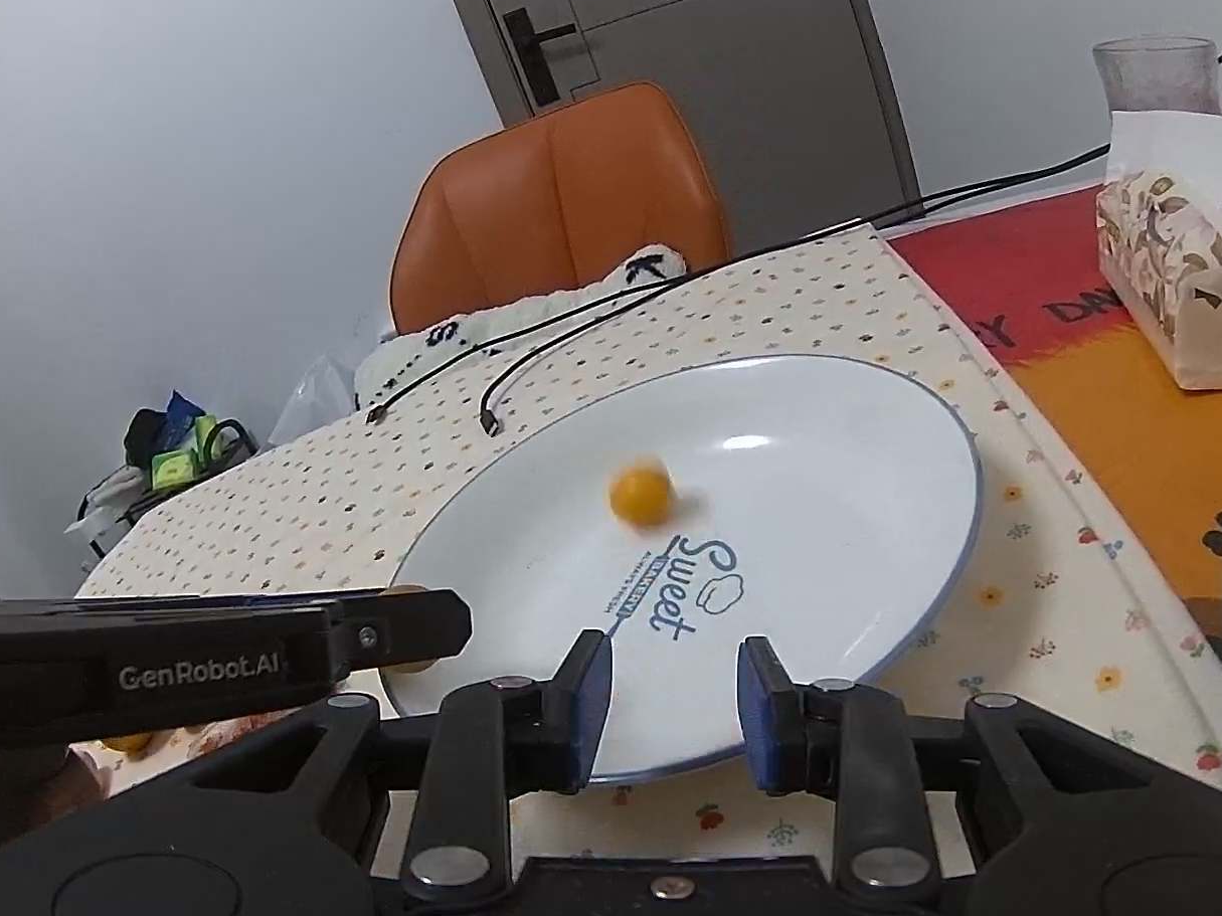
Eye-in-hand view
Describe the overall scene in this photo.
A black gripper reaches over a table with a patterned cloth, where a white plate holds a small round orange item. Black cables run across the table, and a tissue box sits to the right. An orange-brown chair and a grey door are in the background.
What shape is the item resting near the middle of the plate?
It is round, like a small ball.
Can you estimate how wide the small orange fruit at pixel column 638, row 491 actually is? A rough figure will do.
0.03 m
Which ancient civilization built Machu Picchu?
The Inca civilization built Machu Picchu.
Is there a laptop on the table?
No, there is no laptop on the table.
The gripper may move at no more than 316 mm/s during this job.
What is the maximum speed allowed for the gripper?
The maximum allowed speed is 316 mm/s.
